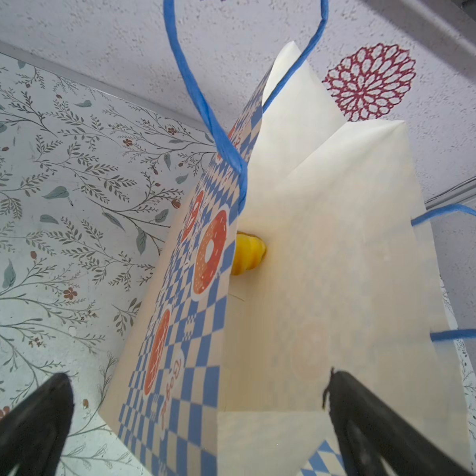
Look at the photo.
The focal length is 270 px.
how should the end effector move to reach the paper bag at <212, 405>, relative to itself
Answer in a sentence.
My fingers reach the paper bag at <212, 405> once I move 0.3 cm right, 0.1 cm down and 0.4 cm back.
